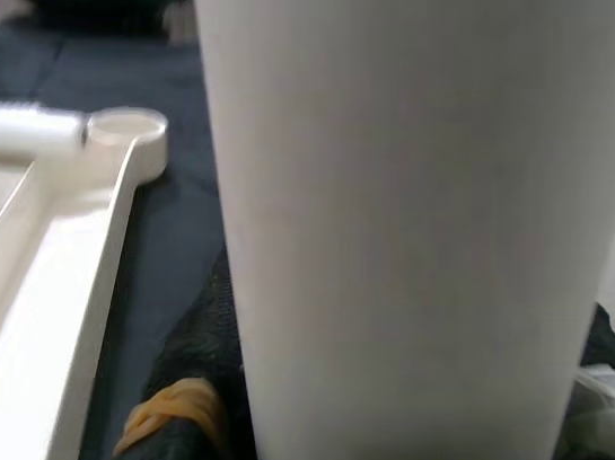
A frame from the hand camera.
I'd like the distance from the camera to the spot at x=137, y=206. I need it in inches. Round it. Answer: I'd say 11 inches.
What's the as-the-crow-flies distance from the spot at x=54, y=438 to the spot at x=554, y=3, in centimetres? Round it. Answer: Looks like 19 centimetres.
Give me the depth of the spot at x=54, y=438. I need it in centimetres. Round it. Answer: The spot at x=54, y=438 sits about 16 centimetres away.
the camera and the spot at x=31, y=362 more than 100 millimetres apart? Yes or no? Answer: yes
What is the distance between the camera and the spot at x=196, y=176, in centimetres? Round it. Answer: I'd estimate 33 centimetres.
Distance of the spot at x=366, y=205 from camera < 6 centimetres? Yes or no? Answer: yes
